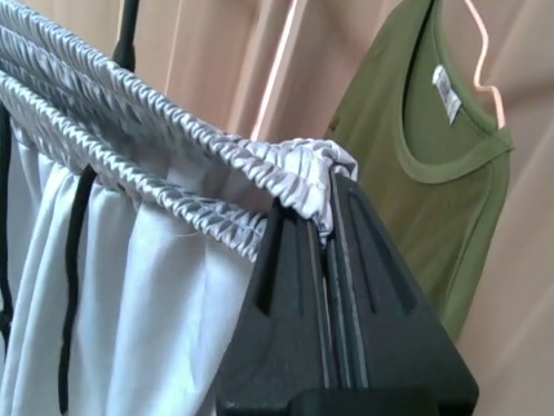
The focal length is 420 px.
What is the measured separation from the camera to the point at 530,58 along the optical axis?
0.46m

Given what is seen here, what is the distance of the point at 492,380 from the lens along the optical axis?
626 mm

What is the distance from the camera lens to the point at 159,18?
0.74m

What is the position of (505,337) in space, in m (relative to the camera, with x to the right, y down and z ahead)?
(0.327, 0.185, 0.588)

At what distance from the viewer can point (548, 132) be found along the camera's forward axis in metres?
0.48

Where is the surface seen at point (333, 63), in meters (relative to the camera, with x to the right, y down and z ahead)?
(0.081, -0.203, 0.586)

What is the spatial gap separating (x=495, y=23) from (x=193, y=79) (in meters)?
0.44

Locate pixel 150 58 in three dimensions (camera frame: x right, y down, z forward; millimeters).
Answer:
(-233, -276, 777)

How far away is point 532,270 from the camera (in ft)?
1.78

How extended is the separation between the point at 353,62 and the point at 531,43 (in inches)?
8.45

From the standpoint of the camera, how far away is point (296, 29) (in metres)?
0.60

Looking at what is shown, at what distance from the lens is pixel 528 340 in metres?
0.57

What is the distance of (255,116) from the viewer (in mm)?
688

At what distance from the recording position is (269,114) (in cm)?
66.7

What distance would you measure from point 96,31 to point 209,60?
289 mm

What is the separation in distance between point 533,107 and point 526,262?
0.20 meters
